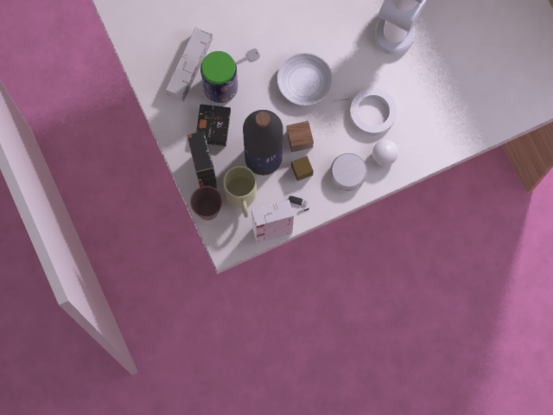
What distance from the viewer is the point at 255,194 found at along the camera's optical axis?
2972 millimetres

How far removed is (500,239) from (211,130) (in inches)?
50.12

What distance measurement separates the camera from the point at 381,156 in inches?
117.15

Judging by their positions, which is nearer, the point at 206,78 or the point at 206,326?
the point at 206,78

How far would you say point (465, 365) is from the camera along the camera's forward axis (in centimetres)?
384.6

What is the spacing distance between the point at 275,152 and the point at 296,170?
0.136 metres

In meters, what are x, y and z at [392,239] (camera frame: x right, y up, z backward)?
(0.354, -0.096, -3.932)

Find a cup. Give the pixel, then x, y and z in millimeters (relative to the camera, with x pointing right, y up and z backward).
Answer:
[206, 202], at (-162, 11, -3000)

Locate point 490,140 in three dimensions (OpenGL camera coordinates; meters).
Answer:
(0.504, 0.158, -3.041)

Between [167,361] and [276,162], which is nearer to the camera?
[276,162]

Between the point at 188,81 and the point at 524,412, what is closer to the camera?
the point at 188,81

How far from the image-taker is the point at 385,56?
3.087 meters

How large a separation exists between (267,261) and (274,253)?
32mm

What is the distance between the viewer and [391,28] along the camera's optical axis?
2.984m

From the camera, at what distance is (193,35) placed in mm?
3055

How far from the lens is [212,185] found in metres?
2.976

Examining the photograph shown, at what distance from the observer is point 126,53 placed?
3.086 meters

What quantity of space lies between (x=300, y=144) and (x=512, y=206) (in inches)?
46.81
